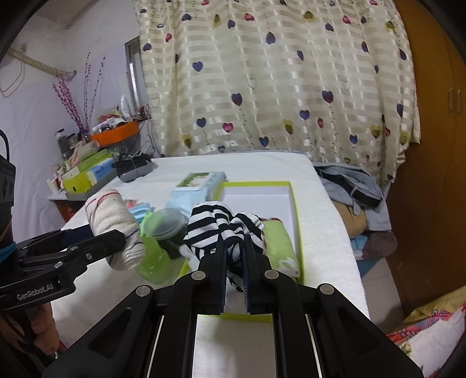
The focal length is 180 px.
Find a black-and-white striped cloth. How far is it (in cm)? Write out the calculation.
Location: (211, 219)
Edges: (187, 225), (263, 243)
Size in pixels = √((263 - 187)² + (243 - 225)²) = 78 px
True size ≈ 5.9 cm
Distance = focal length × true size / size in pixels = 180 × 5.9 / 78 = 13.6 cm
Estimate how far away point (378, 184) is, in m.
0.785
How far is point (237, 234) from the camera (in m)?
0.115
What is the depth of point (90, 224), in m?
0.132
